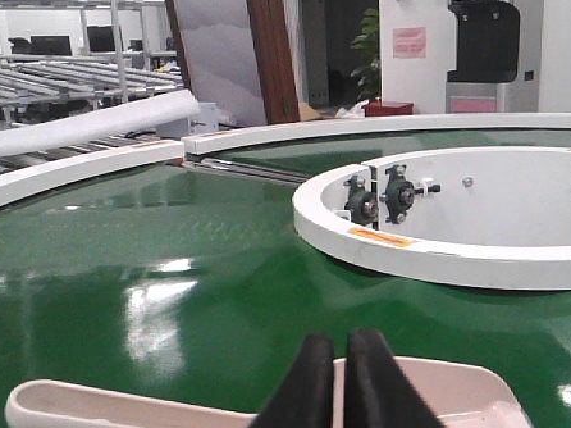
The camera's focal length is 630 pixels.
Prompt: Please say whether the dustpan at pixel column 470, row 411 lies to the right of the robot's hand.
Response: Yes

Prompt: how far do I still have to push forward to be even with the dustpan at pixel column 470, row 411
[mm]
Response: 245 millimeters

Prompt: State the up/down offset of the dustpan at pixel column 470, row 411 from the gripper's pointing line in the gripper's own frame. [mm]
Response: 210 millimeters down

